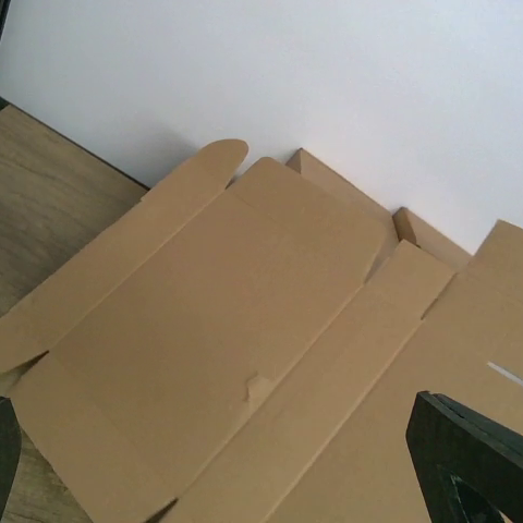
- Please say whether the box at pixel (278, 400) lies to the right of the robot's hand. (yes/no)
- Yes.
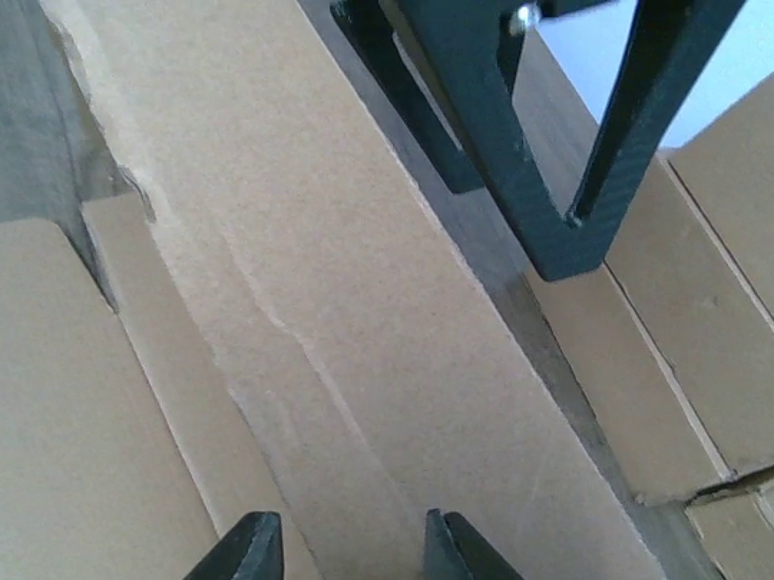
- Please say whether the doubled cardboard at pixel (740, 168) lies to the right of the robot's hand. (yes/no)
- Yes.
